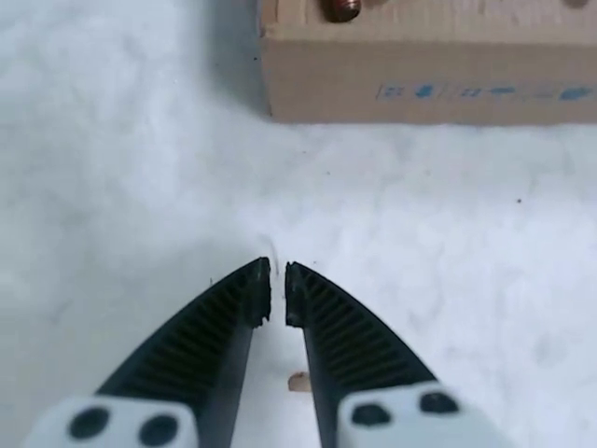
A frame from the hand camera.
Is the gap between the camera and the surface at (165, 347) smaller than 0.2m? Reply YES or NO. YES
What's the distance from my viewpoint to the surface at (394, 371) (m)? In camera coordinates, the surface at (394, 371) has a depth of 0.092m.
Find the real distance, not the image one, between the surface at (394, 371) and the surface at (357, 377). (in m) The vector from the surface at (394, 371) to the surface at (357, 377) has a length of 0.008m.
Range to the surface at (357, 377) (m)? The camera sees the surface at (357, 377) at a depth of 0.091m.
